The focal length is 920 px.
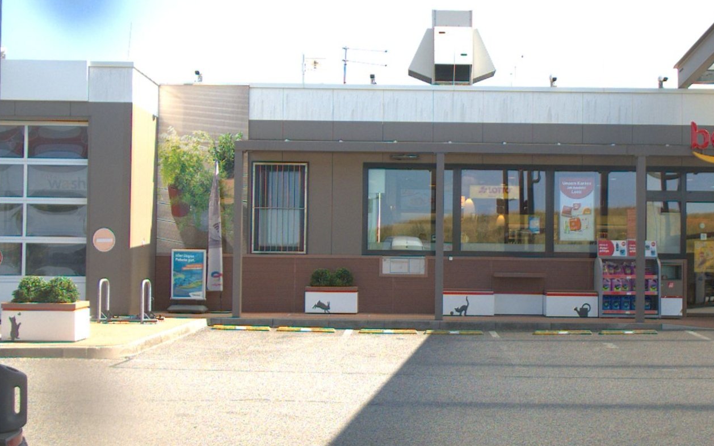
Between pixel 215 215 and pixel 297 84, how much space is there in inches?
117

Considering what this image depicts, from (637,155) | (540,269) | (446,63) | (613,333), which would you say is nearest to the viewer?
(613,333)

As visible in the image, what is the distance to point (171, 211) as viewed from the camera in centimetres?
1850

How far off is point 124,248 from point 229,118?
3375 millimetres

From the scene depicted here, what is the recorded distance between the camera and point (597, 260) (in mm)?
17836

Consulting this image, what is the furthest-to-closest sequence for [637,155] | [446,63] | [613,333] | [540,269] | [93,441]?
[446,63], [540,269], [637,155], [613,333], [93,441]

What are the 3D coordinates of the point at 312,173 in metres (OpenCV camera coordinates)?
(-0.88, -0.94, 18.39)

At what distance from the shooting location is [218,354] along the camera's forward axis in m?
12.5

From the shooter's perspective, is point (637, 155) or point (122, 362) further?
point (637, 155)

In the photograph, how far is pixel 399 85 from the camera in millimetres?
18342

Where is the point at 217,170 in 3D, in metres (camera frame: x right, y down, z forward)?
(-2.74, -0.98, 18.27)

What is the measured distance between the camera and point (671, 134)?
18.1 m

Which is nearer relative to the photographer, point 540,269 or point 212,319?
point 212,319

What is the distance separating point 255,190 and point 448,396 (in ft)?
32.0

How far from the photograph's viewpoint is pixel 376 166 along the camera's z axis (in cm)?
1832

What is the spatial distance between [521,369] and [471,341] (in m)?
3.08

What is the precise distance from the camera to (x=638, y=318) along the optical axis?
1637 cm

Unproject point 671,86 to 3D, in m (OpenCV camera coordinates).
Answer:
(6.29, -2.60, 18.04)

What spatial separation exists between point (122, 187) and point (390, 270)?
5.30 meters

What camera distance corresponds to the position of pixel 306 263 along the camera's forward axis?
18.3m

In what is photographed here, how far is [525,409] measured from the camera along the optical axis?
8.64m

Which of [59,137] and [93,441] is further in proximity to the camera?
[59,137]

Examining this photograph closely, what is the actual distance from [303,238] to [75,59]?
5223 mm
